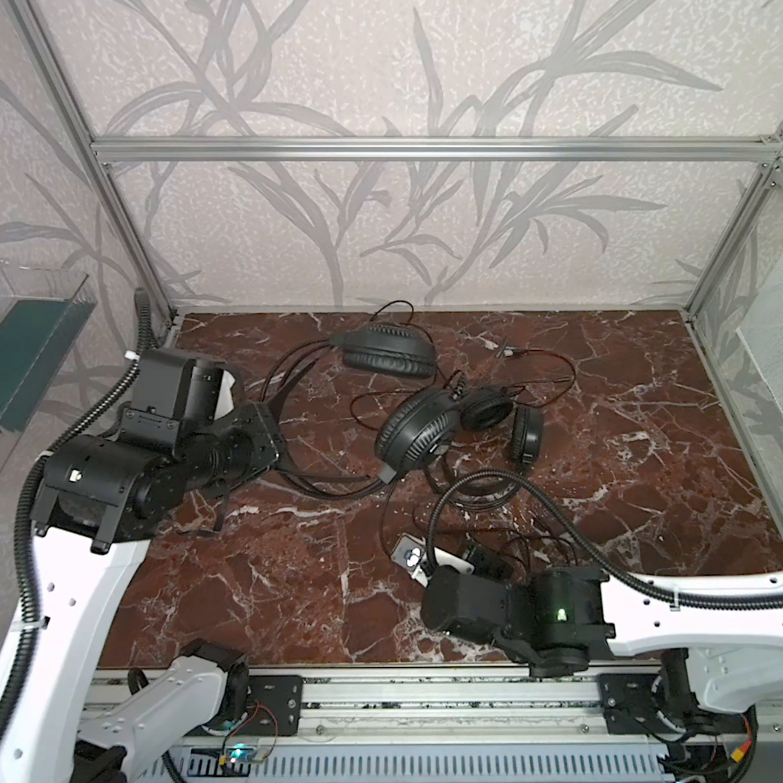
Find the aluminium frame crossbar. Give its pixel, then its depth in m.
(104, 149), 0.957 m
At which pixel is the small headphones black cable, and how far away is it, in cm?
(508, 352), 115.1 cm
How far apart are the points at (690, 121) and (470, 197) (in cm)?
39.8
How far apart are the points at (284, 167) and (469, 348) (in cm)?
51.0
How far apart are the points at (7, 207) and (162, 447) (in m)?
0.588
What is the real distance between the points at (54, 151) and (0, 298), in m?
0.275
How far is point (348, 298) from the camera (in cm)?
125.8
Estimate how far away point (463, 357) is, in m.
1.160
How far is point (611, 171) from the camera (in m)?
1.030
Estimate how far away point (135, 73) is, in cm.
88.2
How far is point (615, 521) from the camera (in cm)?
92.9
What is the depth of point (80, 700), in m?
0.383
